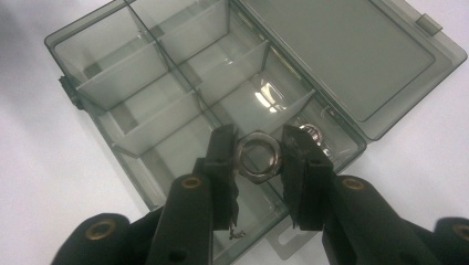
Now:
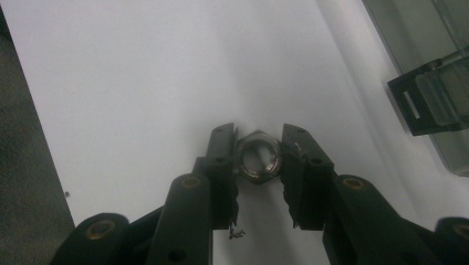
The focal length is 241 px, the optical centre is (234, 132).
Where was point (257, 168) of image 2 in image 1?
moved
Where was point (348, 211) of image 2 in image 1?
on the gripper
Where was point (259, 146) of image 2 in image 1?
moved
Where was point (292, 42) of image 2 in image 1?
[101, 198]
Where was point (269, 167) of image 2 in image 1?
moved
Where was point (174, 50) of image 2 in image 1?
[23, 223]
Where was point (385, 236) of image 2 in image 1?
on the gripper
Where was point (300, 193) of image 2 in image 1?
on the gripper
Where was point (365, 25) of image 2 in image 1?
[145, 175]
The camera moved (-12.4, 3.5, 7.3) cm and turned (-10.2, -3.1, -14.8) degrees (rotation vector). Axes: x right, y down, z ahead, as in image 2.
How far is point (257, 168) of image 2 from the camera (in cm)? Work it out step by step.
Match in image 1: it moved, so can't triangulate
Depth ≈ 9.7 cm
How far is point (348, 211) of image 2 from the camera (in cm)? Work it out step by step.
Match in image 1: it moves with the camera, so can't triangulate
Depth ≈ 5.7 cm
